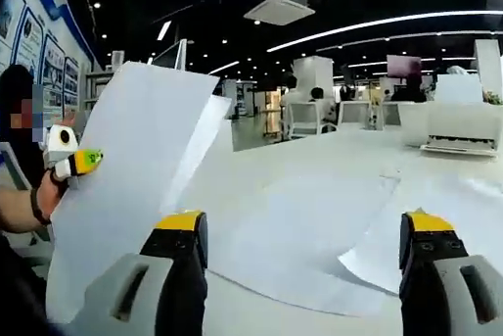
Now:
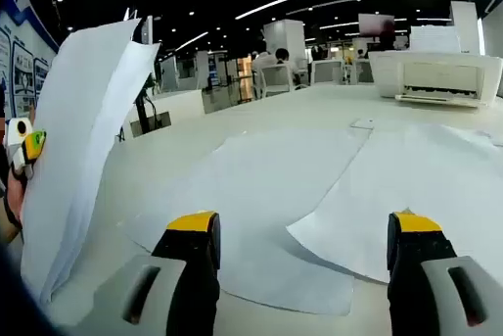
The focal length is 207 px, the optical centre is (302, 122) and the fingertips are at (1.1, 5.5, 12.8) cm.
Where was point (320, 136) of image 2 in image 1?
[354, 184]
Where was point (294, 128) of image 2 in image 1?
[330, 175]
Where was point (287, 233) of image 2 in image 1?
[337, 262]
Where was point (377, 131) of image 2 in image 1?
[404, 181]
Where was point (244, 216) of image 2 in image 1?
[296, 246]
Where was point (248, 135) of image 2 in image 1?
[288, 178]
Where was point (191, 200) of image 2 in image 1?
[245, 233]
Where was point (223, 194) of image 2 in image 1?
[274, 228]
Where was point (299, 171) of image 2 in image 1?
[339, 215]
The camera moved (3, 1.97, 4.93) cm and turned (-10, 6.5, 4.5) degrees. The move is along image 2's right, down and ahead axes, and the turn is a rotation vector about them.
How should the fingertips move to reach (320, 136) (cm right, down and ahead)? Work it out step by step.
Same point in image 1: (354, 184)
Lens distortion: too large to triangulate
Depth by eye ≈ 33.5 cm
Right of the camera = (x - centre x) · depth / focal length = (320 - 302) · 33.5 / 207 = 2.9 cm
Down from the camera = (y - centre y) · depth / focal length = (136 - 122) · 33.5 / 207 = 2.3 cm
Offset = (right, down, depth) - fingertips = (2.9, 2.3, 33.5) - (1.1, 5.5, 12.8) = (1.8, -3.2, 20.7) cm
Between the fingers? no
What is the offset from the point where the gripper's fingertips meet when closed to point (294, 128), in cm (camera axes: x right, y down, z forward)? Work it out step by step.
Same point in image 1: (330, 175)
Lens distortion: too large to triangulate
Depth by eye ≈ 38.8 cm
Right of the camera = (x - centre x) · depth / focal length = (294 - 302) · 38.8 / 207 = -1.5 cm
Down from the camera = (y - centre y) · depth / focal length = (128 - 122) · 38.8 / 207 = 1.1 cm
Offset = (right, down, depth) - fingertips = (-1.5, 1.1, 38.8) - (1.1, 5.5, 12.8) = (-2.6, -4.4, 26.0) cm
Between the fingers? no
